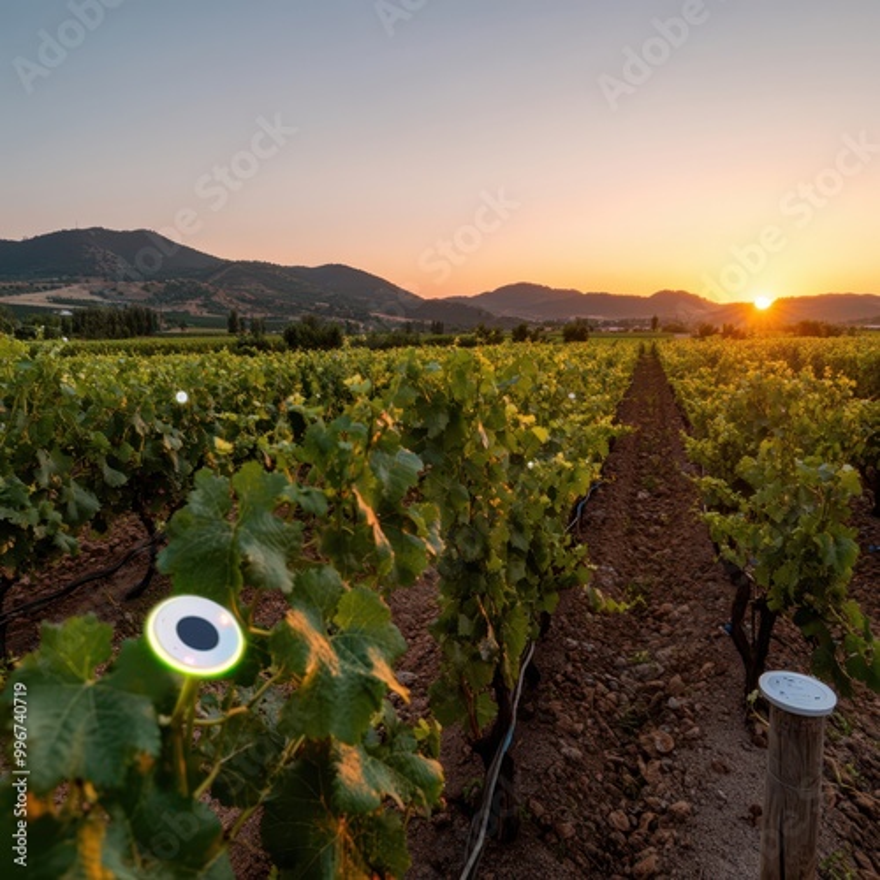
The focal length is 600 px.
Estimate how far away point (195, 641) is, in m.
0.995
